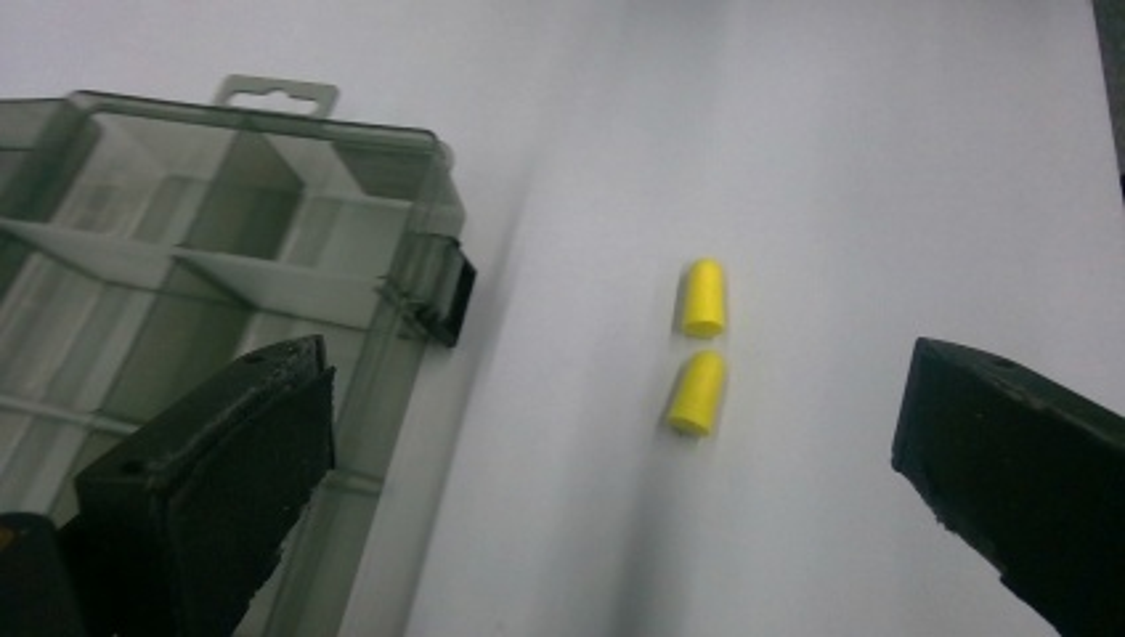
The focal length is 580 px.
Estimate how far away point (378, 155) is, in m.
0.178
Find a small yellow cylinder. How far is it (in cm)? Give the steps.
Pixel: (693, 412)
Edges: (687, 430), (713, 352)
Size in the image = sqrt((713 - 687)^2 + (430 - 352)^2) = 82 px
True size: about 2.5 cm
Distance from the camera = focal length * true size / size in the image = 580 * 2.5 / 82 = 17.7 cm
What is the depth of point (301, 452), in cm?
7.7
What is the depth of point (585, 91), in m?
0.222
